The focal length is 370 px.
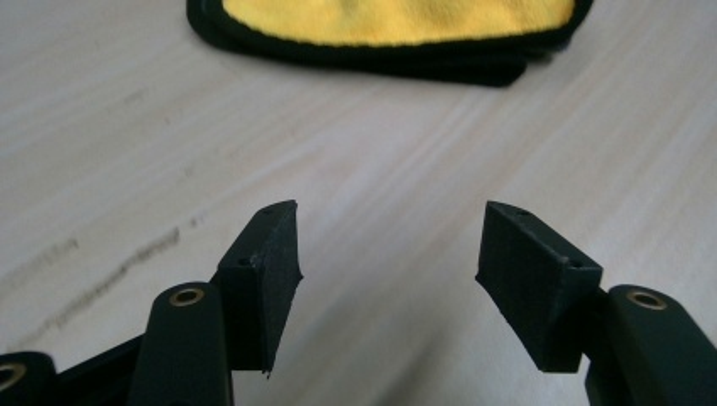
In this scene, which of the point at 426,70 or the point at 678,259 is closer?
the point at 678,259

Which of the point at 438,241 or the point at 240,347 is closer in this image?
the point at 240,347

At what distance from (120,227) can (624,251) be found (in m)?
0.192

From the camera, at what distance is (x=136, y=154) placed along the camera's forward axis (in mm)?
159

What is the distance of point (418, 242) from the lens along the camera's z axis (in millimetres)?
139

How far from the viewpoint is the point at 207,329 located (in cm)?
5.8

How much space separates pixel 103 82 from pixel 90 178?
0.063 meters

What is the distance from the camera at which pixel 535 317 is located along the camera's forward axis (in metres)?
0.077

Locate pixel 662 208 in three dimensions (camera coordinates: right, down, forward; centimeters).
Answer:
(12.2, 0.2, 14.7)

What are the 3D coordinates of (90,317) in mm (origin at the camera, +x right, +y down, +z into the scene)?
(-91, 39, 123)

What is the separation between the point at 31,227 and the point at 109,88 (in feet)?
0.258

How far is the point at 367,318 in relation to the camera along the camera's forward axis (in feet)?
0.407

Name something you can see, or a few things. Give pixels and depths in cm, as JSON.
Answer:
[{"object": "cloth", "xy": [398, 21], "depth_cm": 18.9}]

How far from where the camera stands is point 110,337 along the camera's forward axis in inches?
4.73

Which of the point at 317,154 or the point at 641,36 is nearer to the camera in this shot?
the point at 317,154

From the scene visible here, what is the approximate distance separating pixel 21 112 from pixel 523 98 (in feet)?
0.792

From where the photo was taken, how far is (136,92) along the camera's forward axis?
0.181 metres

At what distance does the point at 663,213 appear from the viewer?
145 millimetres
